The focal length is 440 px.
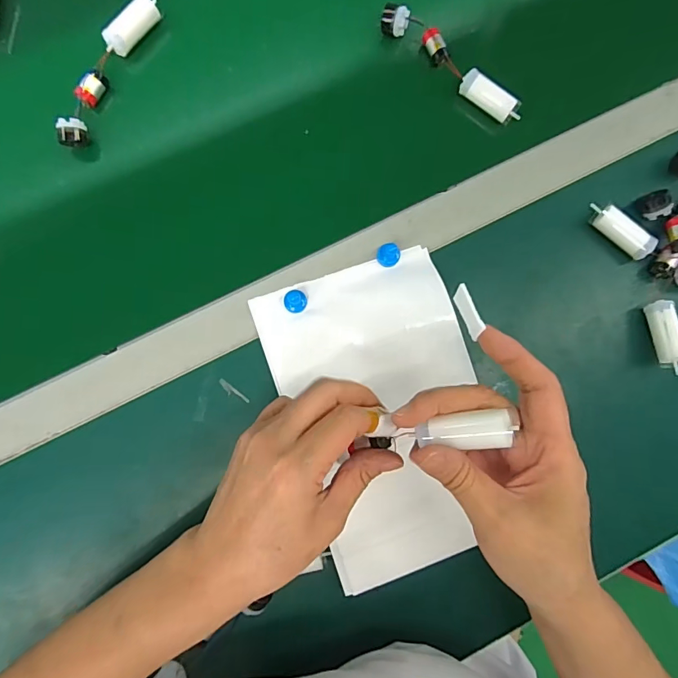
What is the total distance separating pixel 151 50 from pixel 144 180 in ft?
0.355

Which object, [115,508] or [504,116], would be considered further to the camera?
[504,116]

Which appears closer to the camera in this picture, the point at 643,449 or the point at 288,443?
the point at 288,443

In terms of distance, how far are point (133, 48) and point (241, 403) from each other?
1.037 ft

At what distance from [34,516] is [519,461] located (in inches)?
14.22

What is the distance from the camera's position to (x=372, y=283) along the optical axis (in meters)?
0.368

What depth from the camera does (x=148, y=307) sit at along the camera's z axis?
0.474 m

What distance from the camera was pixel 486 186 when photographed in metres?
0.384

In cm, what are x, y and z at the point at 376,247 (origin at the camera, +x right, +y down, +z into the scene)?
(3.1, -7.6, 36.8)

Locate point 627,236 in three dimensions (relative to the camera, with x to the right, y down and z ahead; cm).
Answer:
(23.6, -8.4, 36.3)

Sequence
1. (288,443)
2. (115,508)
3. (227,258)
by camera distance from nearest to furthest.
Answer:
(288,443), (115,508), (227,258)

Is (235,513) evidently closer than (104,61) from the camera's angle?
Yes

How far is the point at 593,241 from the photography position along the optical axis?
376mm

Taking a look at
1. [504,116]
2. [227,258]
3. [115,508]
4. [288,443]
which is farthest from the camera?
[227,258]

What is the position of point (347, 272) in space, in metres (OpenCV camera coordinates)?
(0.007, -0.055, 0.370)

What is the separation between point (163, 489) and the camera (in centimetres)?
34.5

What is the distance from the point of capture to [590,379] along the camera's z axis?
0.367m

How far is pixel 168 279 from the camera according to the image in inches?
18.39

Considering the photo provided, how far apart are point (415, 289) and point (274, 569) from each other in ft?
0.751

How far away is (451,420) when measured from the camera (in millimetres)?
241

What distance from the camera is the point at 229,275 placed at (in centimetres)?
49.3

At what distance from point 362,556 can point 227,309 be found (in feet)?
0.713

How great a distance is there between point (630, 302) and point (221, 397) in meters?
0.353
